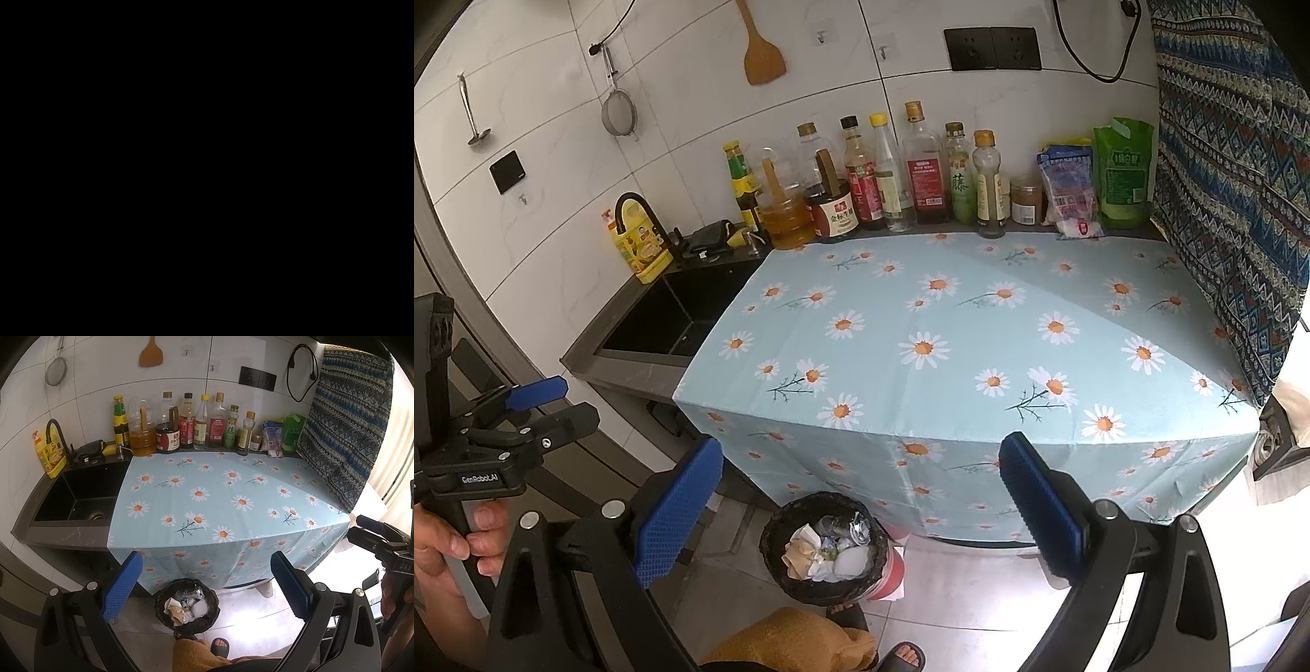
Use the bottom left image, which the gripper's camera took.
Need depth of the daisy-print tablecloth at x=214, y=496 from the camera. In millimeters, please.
Somewhere near 479 millimeters.
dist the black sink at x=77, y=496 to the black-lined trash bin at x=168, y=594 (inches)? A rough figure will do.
About 27 inches apart.
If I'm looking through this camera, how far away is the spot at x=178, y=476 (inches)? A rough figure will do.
Depth: 21 inches.
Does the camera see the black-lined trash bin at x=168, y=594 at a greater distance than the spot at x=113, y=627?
no
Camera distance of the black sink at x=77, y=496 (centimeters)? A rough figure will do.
64 centimeters.
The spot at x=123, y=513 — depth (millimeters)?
Around 405 millimeters.
